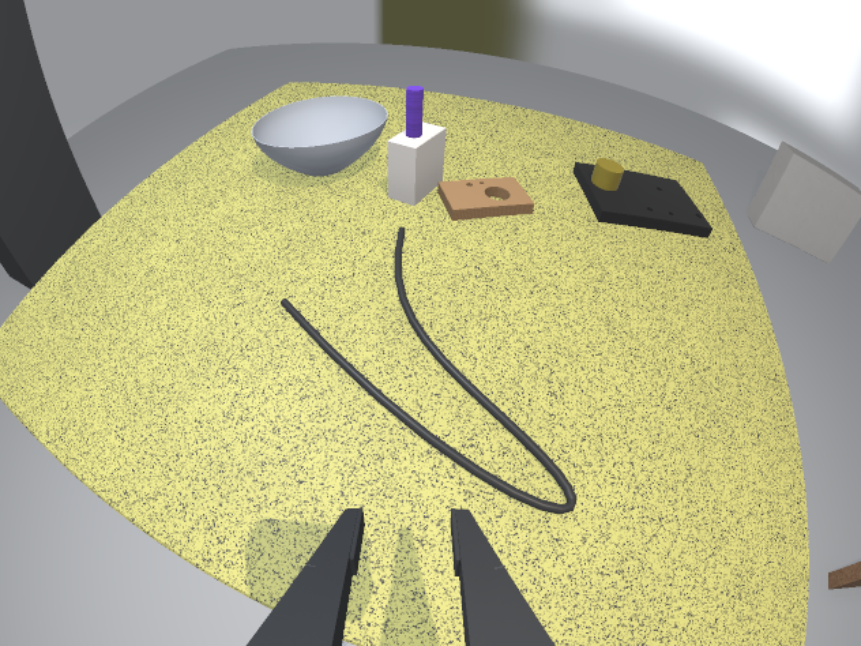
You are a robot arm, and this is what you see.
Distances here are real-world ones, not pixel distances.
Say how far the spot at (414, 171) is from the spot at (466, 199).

0.060 meters

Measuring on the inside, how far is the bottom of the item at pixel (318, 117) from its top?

0.059 meters

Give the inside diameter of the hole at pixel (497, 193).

0.027 meters

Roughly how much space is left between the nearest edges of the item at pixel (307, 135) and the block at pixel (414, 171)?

0.033 meters

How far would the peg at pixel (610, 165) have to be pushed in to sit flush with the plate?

0.026 meters

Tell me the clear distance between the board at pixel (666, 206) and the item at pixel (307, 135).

0.241 meters

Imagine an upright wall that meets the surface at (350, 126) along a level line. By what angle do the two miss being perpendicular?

49 deg

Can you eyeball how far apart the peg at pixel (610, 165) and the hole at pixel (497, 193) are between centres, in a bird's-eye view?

0.147 meters

